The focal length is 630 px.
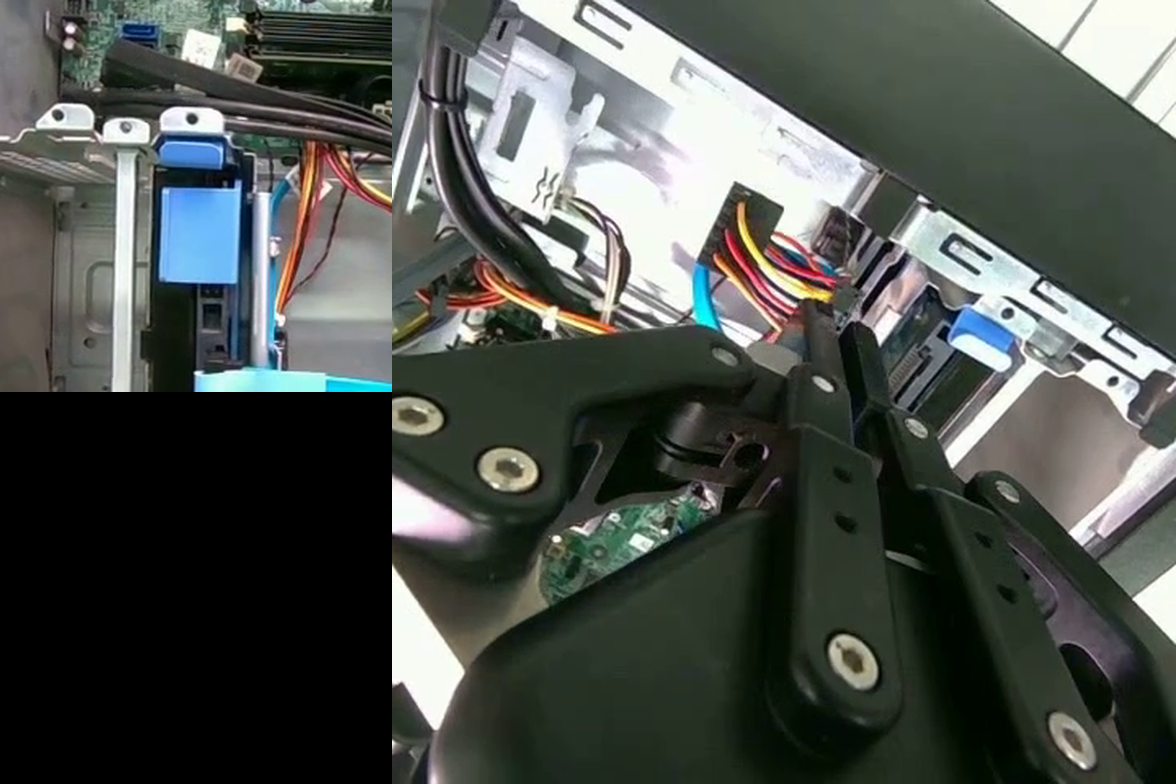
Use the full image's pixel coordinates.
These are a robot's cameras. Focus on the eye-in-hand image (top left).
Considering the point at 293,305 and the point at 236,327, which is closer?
the point at 236,327

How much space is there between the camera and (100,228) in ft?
1.090

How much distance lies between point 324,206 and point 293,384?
0.579 feet

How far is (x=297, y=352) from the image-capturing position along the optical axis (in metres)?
0.322

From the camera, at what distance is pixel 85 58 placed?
1.068ft

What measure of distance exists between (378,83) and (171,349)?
0.173 m

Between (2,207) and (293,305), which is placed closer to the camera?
(2,207)

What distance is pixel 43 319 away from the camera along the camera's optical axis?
313mm

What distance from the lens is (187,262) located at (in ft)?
0.569

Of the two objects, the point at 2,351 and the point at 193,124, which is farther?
the point at 2,351

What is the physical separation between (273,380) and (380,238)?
180mm

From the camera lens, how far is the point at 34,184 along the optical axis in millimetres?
299

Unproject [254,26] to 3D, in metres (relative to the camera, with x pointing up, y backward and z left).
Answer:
(0.081, -0.305, -0.028)

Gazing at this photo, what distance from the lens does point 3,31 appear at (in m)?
0.259

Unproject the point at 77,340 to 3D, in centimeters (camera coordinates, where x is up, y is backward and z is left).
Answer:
(-7.3, -32.8, 5.9)

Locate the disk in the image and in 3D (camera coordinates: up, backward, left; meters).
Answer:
[206, 321], at (-0.035, -0.178, -0.003)

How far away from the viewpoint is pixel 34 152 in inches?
8.32

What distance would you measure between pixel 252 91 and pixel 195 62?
0.025m
